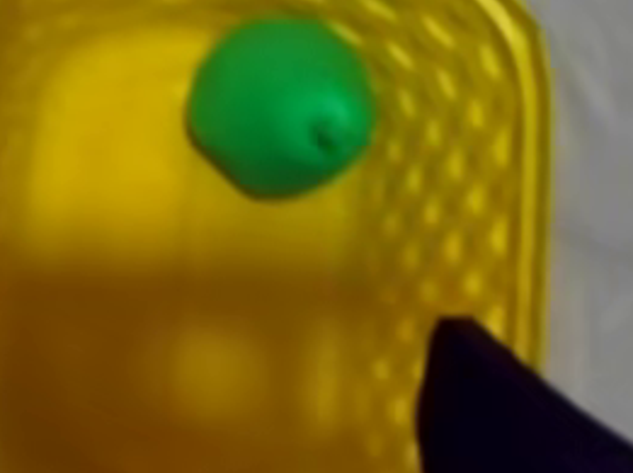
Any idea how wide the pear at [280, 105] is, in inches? 2.4 in
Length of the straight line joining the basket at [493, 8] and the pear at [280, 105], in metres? 0.074 m
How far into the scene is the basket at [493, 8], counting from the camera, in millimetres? 283 mm
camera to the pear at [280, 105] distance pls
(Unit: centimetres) 30.0 cm
